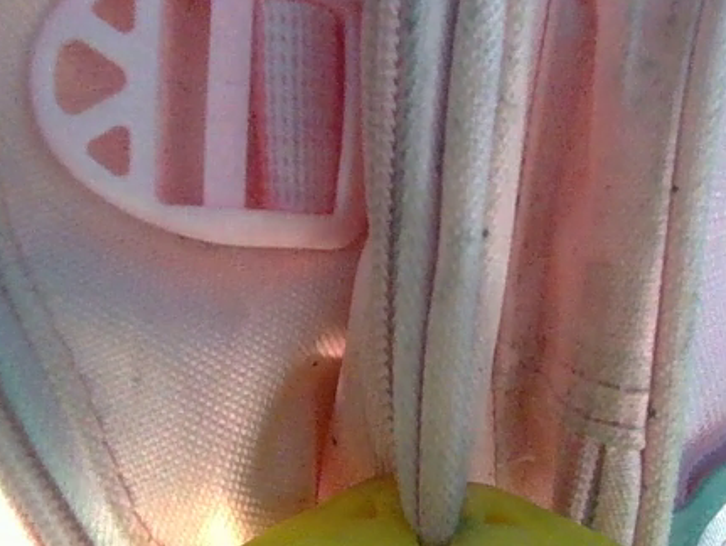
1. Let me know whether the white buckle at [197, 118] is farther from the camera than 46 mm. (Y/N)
Y
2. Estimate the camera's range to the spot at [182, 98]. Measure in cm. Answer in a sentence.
In this image, the depth of the spot at [182, 98] is roughly 8.3 cm.
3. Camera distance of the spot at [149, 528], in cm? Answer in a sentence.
From the viewpoint of this photo, the spot at [149, 528] is 9.5 cm away.
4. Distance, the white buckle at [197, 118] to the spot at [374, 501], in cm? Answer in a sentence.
The spot at [374, 501] lies at a distance from the white buckle at [197, 118] of about 5.3 cm.
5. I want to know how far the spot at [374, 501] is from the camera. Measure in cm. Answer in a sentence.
The camera sees the spot at [374, 501] at a depth of 8.2 cm.
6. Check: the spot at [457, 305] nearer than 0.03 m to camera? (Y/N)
N
